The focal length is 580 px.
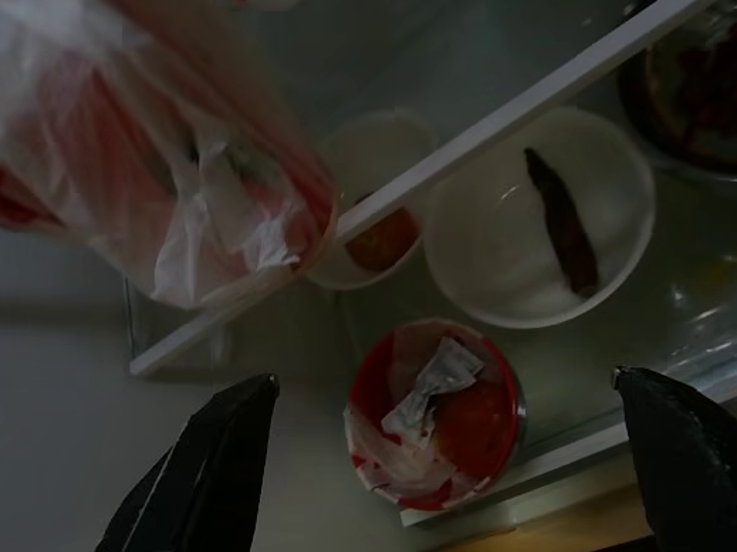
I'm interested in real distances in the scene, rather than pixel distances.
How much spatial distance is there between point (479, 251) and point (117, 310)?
25.0 centimetres

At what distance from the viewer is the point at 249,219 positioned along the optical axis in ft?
0.741

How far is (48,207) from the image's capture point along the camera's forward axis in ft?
0.681

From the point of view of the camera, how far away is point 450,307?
456 mm

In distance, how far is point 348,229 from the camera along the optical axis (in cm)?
24.6

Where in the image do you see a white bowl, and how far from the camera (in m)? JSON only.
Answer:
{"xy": [537, 223], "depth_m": 0.416}

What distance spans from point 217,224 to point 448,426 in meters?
0.238

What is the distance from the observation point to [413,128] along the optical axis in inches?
18.08

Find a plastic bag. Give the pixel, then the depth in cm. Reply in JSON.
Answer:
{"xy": [141, 144], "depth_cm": 21.2}

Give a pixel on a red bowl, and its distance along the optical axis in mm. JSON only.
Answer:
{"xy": [438, 412], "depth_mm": 403}

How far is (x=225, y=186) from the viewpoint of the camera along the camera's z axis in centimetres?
22.0

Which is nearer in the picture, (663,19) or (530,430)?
(663,19)

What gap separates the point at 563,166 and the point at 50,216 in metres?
0.324

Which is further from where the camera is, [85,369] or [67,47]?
[85,369]

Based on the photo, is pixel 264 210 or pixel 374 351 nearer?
pixel 264 210

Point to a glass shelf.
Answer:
(736, 329)

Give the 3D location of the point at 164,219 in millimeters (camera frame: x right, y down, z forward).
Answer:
(-78, -22, 226)

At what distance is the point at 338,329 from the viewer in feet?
1.599

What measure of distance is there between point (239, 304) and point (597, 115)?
0.860ft

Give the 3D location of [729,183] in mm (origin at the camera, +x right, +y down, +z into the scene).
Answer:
(200, -51, 309)

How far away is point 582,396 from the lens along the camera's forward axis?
1.255 feet
